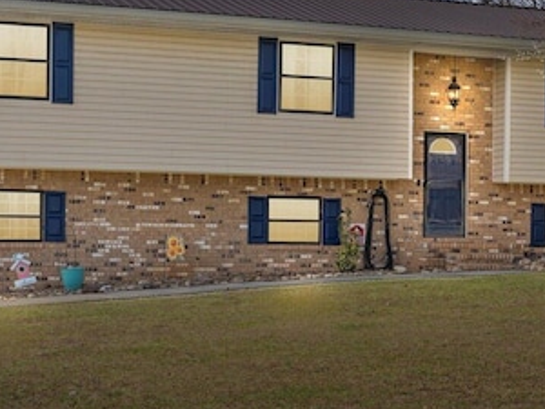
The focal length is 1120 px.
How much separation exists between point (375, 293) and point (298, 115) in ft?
18.1

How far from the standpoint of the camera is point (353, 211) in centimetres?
2139

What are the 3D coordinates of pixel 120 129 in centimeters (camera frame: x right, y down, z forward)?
(-262, -129, 1951)

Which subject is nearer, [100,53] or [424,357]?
[424,357]

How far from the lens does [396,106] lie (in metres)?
21.1

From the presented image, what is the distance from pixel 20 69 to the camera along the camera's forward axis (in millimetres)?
19159

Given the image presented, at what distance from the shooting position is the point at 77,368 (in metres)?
11.2

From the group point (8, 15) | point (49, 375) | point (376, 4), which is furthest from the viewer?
point (376, 4)

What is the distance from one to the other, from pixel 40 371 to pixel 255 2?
12.1 meters

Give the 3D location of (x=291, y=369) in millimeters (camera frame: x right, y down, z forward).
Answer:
(182, 1561, 10662)

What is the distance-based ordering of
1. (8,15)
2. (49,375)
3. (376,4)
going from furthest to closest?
(376,4) > (8,15) > (49,375)

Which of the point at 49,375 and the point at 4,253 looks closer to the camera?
the point at 49,375

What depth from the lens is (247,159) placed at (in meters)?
20.3

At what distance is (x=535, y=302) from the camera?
14.3m

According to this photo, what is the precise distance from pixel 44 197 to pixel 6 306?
3258mm

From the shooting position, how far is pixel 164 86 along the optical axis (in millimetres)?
19807

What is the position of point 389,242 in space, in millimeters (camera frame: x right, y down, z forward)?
(2243, 730, 21455)

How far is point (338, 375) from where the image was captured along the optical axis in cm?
1035

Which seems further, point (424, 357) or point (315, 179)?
point (315, 179)

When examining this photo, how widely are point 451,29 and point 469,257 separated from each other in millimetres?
4452

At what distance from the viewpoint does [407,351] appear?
37.2 feet

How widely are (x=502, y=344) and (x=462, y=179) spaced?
1084 cm

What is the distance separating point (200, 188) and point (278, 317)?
6.73 m
